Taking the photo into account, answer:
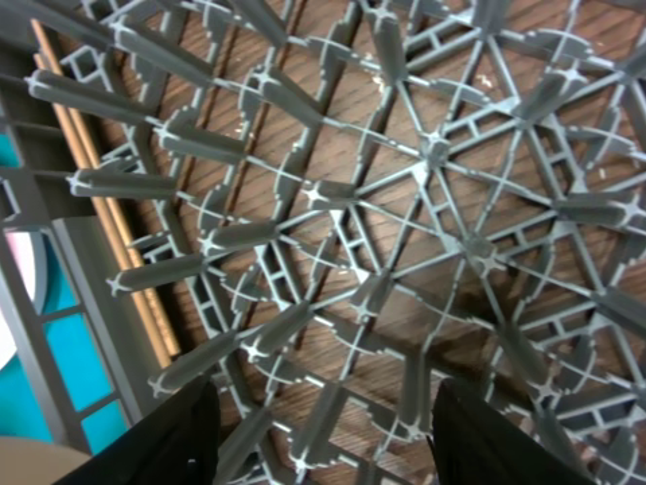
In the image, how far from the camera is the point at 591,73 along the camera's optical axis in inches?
8.74

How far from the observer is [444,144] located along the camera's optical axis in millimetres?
225

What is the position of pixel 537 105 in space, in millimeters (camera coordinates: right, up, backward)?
(92, 59, -186)

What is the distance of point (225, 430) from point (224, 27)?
25.8 centimetres

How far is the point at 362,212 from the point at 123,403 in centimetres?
17.4

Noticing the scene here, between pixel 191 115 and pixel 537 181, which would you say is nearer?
pixel 537 181

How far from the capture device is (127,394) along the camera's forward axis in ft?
0.81

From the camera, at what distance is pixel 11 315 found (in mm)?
209

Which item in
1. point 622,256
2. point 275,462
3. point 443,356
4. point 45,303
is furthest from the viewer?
point 45,303

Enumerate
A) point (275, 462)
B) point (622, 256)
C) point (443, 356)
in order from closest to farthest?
point (622, 256) < point (443, 356) < point (275, 462)

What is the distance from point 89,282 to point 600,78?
0.979 feet

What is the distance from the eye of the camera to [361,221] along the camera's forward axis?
0.25 meters

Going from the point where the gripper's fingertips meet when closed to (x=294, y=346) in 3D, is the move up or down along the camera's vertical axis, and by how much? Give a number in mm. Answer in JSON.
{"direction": "down", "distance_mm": 32}

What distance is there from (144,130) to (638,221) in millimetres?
285

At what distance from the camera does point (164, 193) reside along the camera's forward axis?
0.872 feet

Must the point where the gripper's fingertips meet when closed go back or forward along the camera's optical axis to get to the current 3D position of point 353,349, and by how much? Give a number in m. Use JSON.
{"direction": "forward", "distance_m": 0.163}

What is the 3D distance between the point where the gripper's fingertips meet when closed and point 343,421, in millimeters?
200

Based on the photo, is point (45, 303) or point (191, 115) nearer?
point (191, 115)

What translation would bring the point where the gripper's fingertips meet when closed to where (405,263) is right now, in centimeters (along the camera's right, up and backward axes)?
(4.8, 2.2, -15.9)

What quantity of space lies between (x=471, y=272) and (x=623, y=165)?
0.309 feet

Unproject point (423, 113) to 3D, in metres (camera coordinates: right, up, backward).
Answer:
(0.056, 0.072, -0.243)

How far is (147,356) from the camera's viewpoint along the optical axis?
0.889ft

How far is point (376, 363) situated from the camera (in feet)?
0.88

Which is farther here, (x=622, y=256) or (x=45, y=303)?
(x=45, y=303)

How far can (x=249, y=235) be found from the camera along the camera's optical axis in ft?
0.74

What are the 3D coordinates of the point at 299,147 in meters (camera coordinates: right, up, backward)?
(-0.014, 0.055, -0.252)

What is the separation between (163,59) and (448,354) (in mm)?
224
